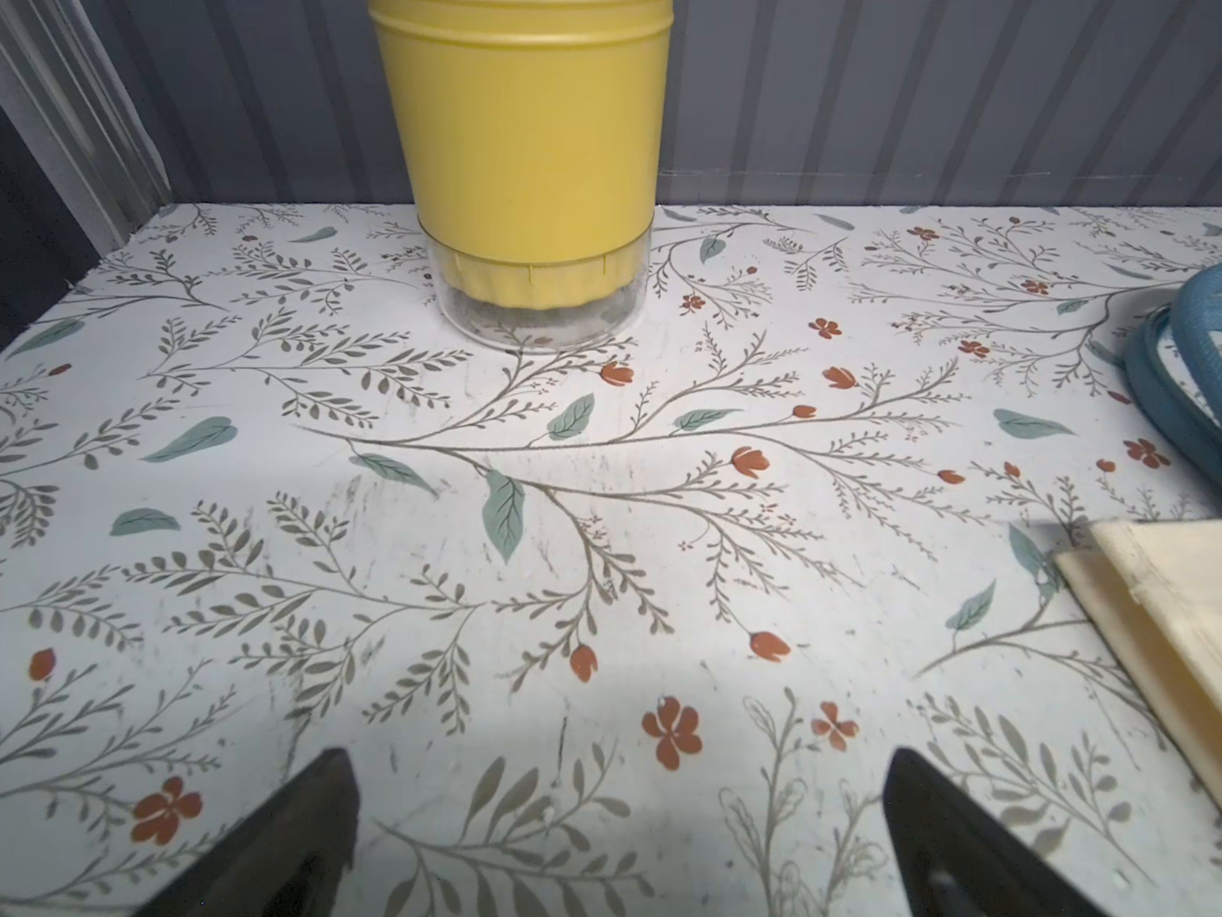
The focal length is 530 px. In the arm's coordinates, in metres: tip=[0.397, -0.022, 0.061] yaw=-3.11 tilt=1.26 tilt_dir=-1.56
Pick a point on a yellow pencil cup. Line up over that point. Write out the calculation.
Yellow pencil cup: pixel (524, 84)
Spot straight below the gripper: (608, 846)
Error right in the image ≈ -0.033 m
Error up in the image ≈ 0.168 m
Image right, in the arm's axes = (cos(yaw), sin(yaw)) = (cos(-3.11), sin(-3.11)) = (-1.000, -0.032)
Image up, in the arm's axes = (-sin(yaw), cos(yaw)) = (0.032, -1.000)
Move = error right × image right + error up × image up = -0.033 × (-1.000, -0.032) + 0.168 × (0.032, -1.000) = (0.038, -0.167) m
New position = tip + move = (0.397, -0.022) + (0.038, -0.167) = (0.435, -0.189) m
Distance to move = √(0.038² + (-0.167)²) = 0.171 m
Lined up before the move (within 0.02 m)? 0.171 ≥ 0.02, so no
